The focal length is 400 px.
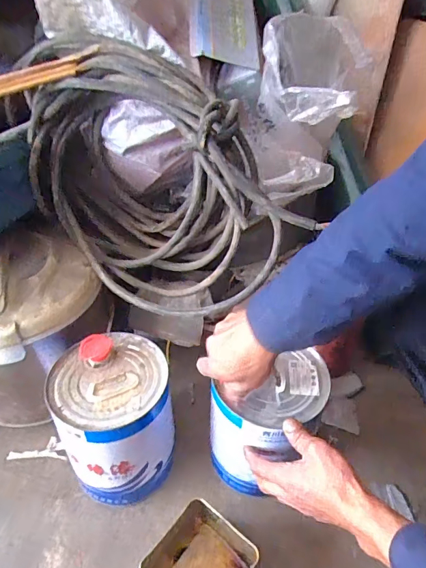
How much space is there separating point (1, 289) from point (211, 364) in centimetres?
32.7

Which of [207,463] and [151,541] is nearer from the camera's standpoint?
[151,541]

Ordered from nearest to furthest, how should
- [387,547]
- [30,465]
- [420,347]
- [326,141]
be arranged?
1. [387,547]
2. [420,347]
3. [30,465]
4. [326,141]

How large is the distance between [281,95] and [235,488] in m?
0.610

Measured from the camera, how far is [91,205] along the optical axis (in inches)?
30.53

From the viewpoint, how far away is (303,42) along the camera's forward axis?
25.00 inches

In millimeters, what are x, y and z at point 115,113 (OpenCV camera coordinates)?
(-163, -285, 674)

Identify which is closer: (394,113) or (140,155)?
(140,155)

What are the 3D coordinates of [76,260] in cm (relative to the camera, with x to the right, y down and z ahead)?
(-22.9, -4.0, 67.5)

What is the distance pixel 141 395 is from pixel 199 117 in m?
0.401

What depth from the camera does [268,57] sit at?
0.584 m

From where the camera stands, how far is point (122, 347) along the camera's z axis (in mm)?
613

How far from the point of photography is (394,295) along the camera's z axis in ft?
1.132

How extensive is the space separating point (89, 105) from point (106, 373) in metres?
0.455

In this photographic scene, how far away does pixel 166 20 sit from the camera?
68.9 centimetres

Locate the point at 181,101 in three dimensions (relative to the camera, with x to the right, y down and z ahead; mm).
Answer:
(-46, -269, 593)

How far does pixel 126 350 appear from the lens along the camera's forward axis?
608mm

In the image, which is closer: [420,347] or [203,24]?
[420,347]

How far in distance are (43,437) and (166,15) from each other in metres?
0.766

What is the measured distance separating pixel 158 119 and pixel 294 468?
22.20 inches

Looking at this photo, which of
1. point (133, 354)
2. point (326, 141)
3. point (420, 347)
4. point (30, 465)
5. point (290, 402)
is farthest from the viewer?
point (326, 141)

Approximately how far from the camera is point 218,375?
46.4 cm

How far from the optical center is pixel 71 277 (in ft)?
2.112
